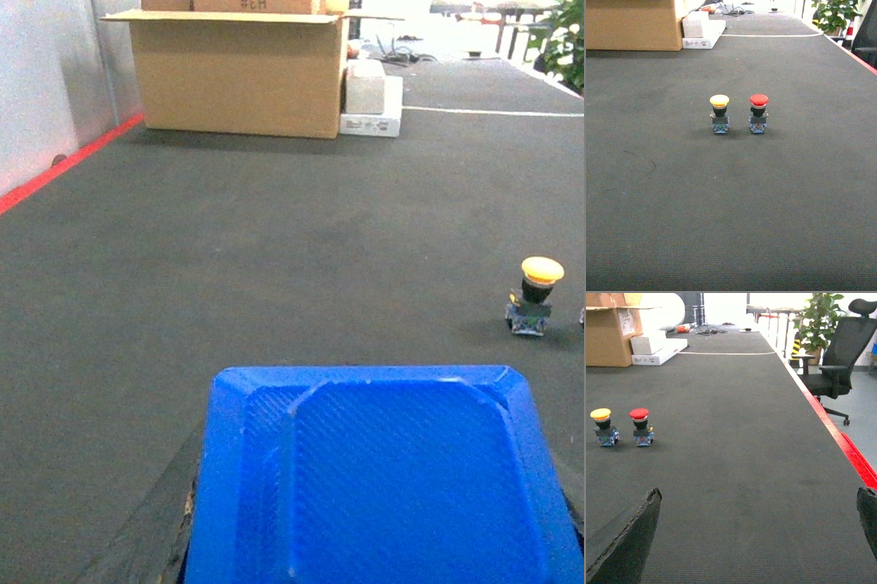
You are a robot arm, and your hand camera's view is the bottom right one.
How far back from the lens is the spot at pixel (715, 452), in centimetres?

51.9cm

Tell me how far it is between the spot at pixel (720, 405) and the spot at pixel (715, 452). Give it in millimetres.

276mm

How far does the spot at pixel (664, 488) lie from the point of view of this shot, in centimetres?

41.8cm

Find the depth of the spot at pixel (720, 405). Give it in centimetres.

76.1cm

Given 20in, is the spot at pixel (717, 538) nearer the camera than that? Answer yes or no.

Yes

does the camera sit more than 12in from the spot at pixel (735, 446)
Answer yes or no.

Yes

